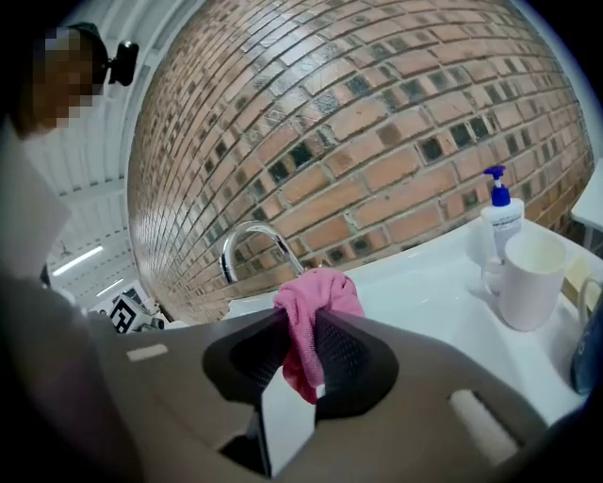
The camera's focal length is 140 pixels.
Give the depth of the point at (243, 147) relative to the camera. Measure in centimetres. 32.0 centimetres
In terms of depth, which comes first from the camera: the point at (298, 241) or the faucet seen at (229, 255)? the faucet seen at (229, 255)
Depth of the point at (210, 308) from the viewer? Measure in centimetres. 80.0 centimetres
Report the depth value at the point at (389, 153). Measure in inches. 8.8 inches
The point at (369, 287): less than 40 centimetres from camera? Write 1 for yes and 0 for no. 1
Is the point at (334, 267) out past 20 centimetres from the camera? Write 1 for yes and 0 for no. 1
